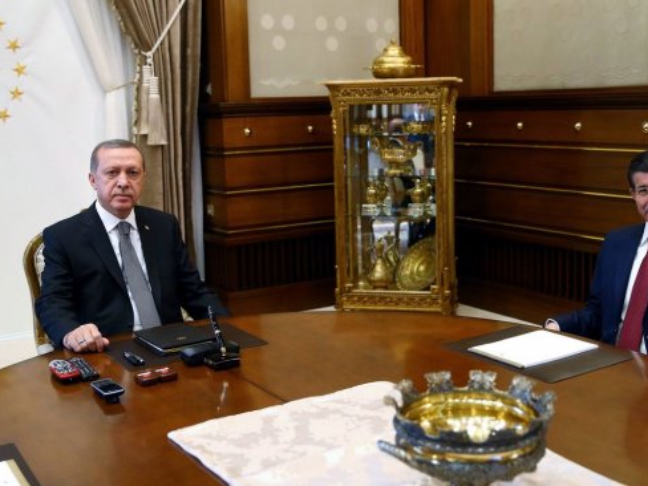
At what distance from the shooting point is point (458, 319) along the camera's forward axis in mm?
2305

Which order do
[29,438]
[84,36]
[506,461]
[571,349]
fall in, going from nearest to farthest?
[506,461]
[29,438]
[571,349]
[84,36]

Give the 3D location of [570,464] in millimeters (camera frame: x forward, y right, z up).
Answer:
(1340, 384, -345)

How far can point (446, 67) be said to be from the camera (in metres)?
5.25

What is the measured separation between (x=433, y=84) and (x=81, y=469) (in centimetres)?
331

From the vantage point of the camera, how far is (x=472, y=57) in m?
4.99

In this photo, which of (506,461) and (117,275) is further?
(117,275)

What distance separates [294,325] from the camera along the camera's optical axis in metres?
2.29

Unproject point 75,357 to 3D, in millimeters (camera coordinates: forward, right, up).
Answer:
(2079, -594, -274)

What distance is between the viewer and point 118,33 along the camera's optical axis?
15.6 feet

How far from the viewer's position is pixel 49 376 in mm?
1950

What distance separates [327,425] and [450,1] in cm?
404

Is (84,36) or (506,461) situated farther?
(84,36)

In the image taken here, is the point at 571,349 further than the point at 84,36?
No

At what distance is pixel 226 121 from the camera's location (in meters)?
4.87

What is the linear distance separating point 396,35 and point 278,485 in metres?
4.38

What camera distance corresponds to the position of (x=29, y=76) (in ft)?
14.8

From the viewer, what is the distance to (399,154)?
458 centimetres

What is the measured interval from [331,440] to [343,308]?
317 cm

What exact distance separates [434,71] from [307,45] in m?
0.84

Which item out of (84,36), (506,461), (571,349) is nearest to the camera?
(506,461)

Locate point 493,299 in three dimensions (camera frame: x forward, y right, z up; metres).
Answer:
(5.13, 1.01, -0.34)

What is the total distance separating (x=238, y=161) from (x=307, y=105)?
536 mm
